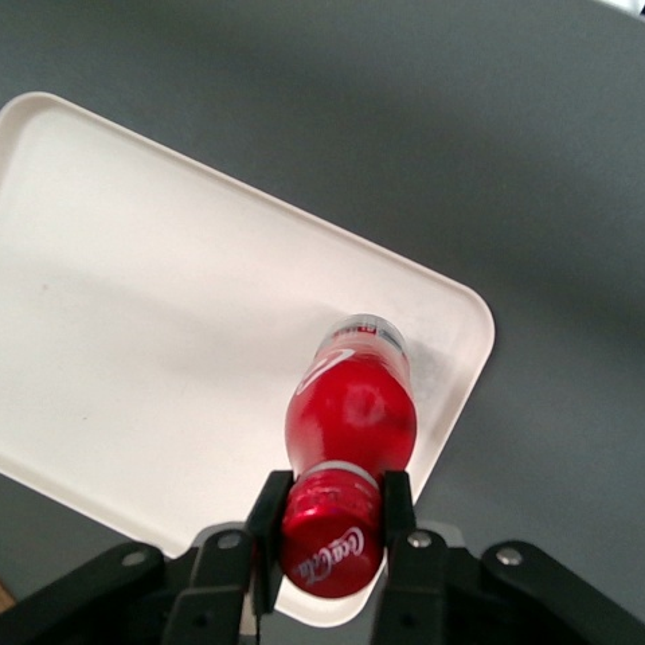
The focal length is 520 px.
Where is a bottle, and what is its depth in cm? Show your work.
Position in the image: (350, 415)
Endpoints: (288, 453), (409, 458)
Span in the image = √((409 − 288)² + (458 − 453)²) = 121 px
Actual span ≈ 4.2 cm
Depth = focal length × actual span / span in the image = 520 × 4.2 / 121 = 18.0 cm
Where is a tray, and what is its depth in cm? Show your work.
Position in the image: (132, 308)
Endpoints: (108, 525), (262, 194)
Span in the image = √((262 − 108)² + (525 − 194)²) = 365 px
Actual span ≈ 27.0 cm
Depth = focal length × actual span / span in the image = 520 × 27.0 / 365 = 38.5 cm
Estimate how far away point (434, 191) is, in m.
0.360
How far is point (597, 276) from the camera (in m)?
0.359
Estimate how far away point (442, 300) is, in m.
0.363
